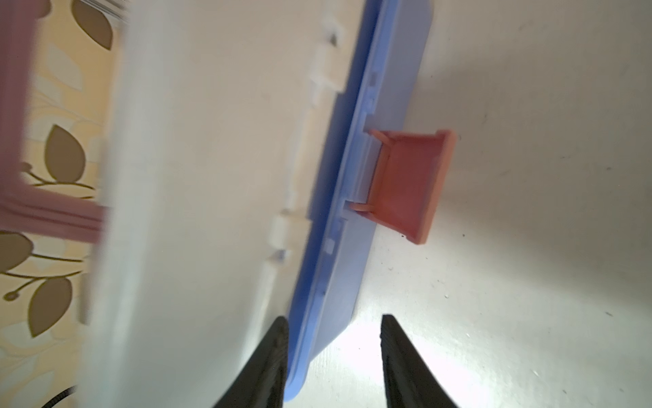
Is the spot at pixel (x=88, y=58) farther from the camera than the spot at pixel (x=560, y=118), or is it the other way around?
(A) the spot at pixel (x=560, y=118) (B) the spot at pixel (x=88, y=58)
(B) the spot at pixel (x=88, y=58)
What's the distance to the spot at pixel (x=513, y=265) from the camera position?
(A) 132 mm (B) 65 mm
(A) 132 mm
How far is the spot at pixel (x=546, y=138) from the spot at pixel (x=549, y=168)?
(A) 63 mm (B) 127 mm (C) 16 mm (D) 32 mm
(C) 16 mm
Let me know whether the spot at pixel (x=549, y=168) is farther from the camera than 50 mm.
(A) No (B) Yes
(B) Yes
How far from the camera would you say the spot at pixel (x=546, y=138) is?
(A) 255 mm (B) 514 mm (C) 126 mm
(C) 126 mm
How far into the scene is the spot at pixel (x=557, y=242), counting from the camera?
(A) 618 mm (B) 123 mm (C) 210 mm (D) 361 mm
(B) 123 mm
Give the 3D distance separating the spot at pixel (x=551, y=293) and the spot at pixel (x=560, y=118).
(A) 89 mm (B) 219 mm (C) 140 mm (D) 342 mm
(A) 89 mm
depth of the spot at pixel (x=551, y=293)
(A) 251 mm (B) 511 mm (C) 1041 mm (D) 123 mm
(D) 123 mm
